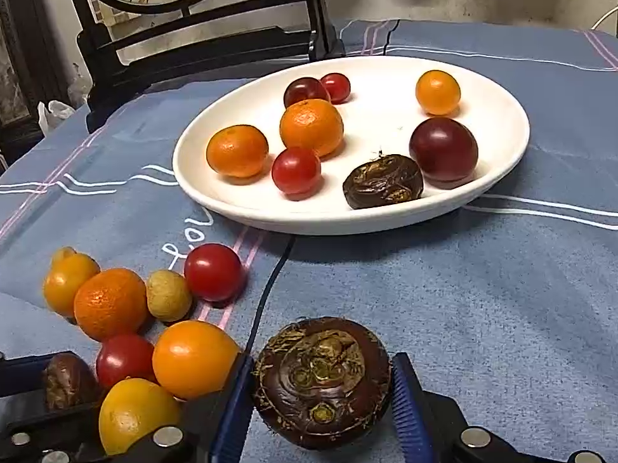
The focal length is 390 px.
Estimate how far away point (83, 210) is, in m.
0.303
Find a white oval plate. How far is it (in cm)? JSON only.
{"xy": [382, 111], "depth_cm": 31.5}
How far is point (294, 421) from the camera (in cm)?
10.2
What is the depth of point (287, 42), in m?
0.415
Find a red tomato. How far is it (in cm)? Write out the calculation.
Position in the image: (213, 271)
Opposite edges: (214, 243), (214, 301)
Apparent span = 301 - 243 = 58 px
True span ≈ 3.0 cm
Depth = focal length × true span / apparent span = 390 × 3.0 / 58 = 20.2 cm
